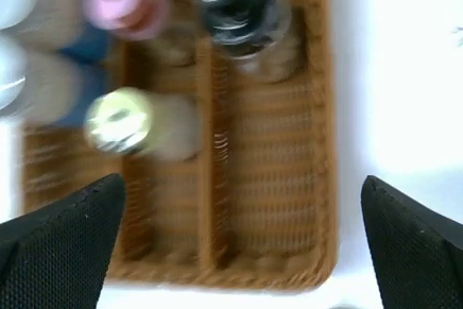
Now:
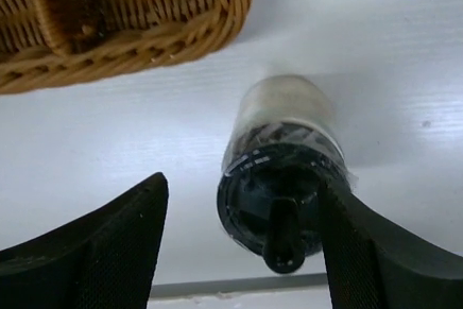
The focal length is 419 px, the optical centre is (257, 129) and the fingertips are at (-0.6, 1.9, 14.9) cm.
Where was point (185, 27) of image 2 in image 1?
[287, 267]
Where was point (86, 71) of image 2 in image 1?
[220, 287]
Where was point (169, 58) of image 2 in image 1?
[276, 291]
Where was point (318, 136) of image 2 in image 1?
out of view
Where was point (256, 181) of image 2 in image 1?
out of view
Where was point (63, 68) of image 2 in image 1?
[203, 283]
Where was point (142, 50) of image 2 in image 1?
[259, 282]
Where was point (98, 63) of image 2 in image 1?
[228, 284]
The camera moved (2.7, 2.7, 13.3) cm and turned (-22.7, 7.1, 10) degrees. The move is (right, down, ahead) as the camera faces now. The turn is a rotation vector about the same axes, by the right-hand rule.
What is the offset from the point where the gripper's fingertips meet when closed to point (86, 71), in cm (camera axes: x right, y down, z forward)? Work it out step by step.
In image 1: (220, 287)
Lens distortion: small
With the camera's turn undone = (220, 287) rotated by (22.7, -7.1, -10) degrees = (183, 124)
Parallax in x = 183 - 86 = 97 px
Pixels from centre = 183 - 257 = -74 px
Depth = (focal length * move right - pixels from centre * move ahead) / parallax = (419 * 2.7 - (-74) * 13.3) / 97 = (1131.3 - (-984.2)) / 97 = 2115.5 / 97 = 21.8 cm
Right of the camera = (x - centre x) * depth / focal length = (86 - 257) * 21.8 / 419 = -8.9 cm
Down from the camera = (y - centre y) * depth / focal length = (71 - 129) * 21.8 / 419 = -3.0 cm
From the fingertips = (right, down, depth) - fingertips = (-8.9, -3.0, 21.8) - (-0.6, 1.9, 14.9) = (-8.3, -4.9, 6.9) cm
Would closing now pinch that exact spot? no
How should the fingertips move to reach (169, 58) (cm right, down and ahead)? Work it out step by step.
In image 1: (276, 291)
Lens distortion: small
With the camera's turn undone = (276, 291) rotated by (22.7, -7.1, -10) degrees = (236, 117)
Parallax in x = 236 - 169 = 67 px
Pixels from centre = 236 - 257 = -21 px
Depth = (focal length * move right - pixels from centre * move ahead) / parallax = (419 * 2.7 - (-21) * 13.3) / 67 = (1131.3 - (-279.3)) / 67 = 1410.6 / 67 = 21.1 cm
Right of the camera = (x - centre x) * depth / focal length = (169 - 257) * 21.1 / 419 = -4.4 cm
Down from the camera = (y - centre y) * depth / focal length = (58 - 129) * 21.1 / 419 = -3.6 cm
From the fingertips = (right, down, depth) - fingertips = (-4.4, -3.6, 21.1) - (-0.6, 1.9, 14.9) = (-3.8, -5.5, 6.2) cm
Would closing now pinch that exact spot? no
